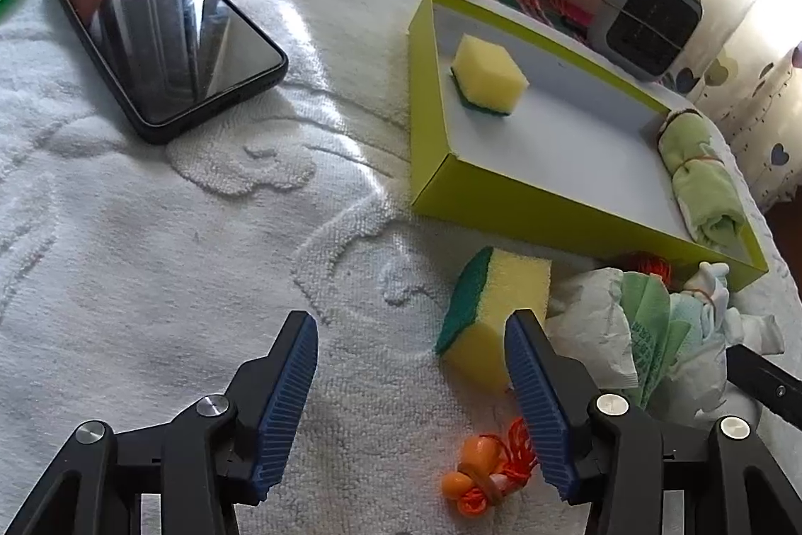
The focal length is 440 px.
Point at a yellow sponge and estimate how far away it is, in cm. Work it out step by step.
Position in the image: (498, 283)
Opposite edges: (473, 381), (515, 254)
Size in pixels = √((515 - 473)² + (381 - 254)²) = 134 px
True size ≈ 4.7 cm
Distance from the camera = focal length · true size / size in pixels = 440 · 4.7 / 134 = 15.4 cm
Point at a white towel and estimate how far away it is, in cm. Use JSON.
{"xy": [42, 268], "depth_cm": 10.4}
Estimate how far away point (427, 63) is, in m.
0.201
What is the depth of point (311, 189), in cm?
16.6
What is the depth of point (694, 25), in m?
0.385
